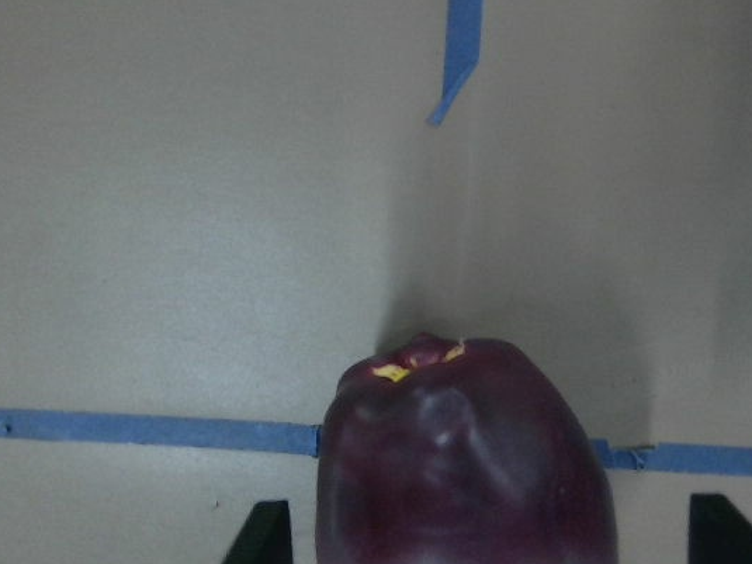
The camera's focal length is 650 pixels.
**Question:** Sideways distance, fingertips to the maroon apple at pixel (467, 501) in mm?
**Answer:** 5 left

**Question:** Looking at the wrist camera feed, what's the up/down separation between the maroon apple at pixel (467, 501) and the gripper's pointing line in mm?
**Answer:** 10 up

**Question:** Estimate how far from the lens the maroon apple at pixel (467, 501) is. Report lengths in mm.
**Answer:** 144

